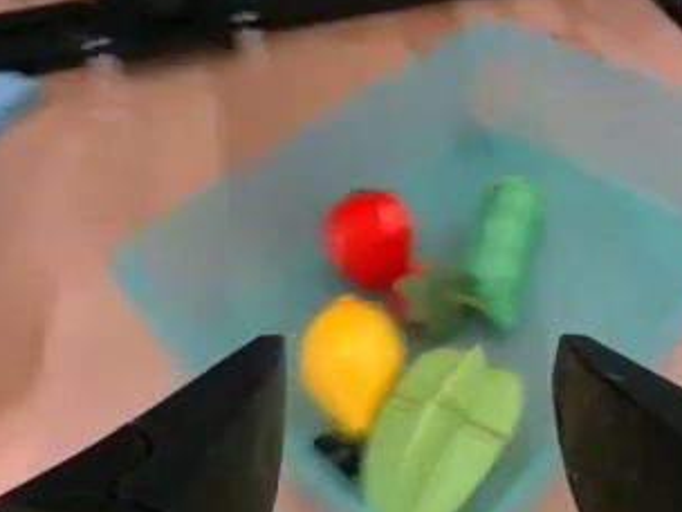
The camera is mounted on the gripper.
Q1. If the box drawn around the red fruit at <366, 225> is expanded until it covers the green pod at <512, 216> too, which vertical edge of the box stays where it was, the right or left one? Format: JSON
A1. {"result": "left"}

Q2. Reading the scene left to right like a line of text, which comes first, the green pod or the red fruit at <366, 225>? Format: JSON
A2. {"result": "the red fruit"}

